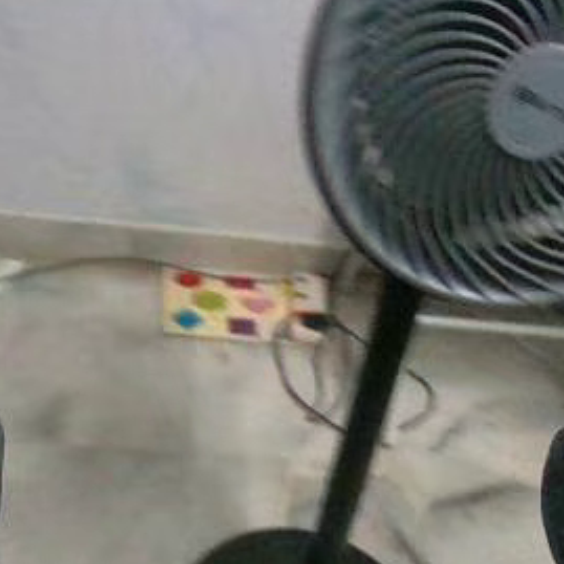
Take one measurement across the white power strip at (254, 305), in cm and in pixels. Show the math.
True size ≈ 27.1 cm
Edge pixels: (163, 302), (324, 309)
Size in pixels = √((324 - 163)² + (309 - 302)²) = 161 px
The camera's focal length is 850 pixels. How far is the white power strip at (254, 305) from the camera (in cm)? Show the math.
Depth = focal length · true size / size in pixels = 850 · 27.1 / 161 = 143.1 cm
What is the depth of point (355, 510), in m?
0.82
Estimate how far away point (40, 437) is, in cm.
113.6
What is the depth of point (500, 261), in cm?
52.1
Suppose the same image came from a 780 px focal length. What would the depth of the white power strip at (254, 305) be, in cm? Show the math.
Depth = focal length · true size / size in pixels = 780 · 27.1 / 161 = 131.3 cm
